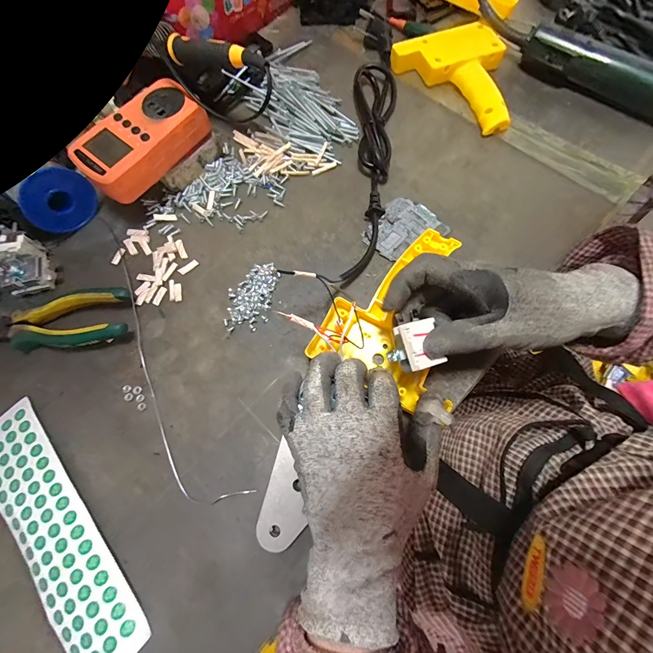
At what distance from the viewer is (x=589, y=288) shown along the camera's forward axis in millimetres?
216

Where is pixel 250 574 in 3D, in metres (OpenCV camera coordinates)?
(-0.058, 0.190, 0.241)

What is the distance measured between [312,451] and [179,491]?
0.425ft

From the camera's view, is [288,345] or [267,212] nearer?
[288,345]

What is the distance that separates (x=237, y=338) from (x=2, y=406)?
0.220 metres

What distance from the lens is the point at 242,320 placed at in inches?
11.98

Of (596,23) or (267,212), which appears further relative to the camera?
(596,23)

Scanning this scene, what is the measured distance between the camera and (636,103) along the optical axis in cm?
36.2

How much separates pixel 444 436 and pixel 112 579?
361 millimetres

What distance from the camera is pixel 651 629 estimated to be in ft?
0.513

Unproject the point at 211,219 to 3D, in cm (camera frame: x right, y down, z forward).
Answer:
(-12.5, -11.6, 34.3)

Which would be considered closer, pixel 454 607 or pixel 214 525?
pixel 214 525

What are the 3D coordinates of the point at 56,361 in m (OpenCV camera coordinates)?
(-0.252, 0.033, 0.295)

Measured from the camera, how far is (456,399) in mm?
276

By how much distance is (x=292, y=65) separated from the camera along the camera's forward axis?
411 millimetres

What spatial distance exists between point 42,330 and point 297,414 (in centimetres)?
25.2

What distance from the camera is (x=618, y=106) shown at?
0.373m

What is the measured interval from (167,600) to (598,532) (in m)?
0.305

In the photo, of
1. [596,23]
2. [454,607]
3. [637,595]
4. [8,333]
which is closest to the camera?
[637,595]

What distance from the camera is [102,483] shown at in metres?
0.261

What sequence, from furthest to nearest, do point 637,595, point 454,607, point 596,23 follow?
point 596,23, point 454,607, point 637,595

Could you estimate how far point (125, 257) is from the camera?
0.330 metres

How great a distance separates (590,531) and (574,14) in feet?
1.864
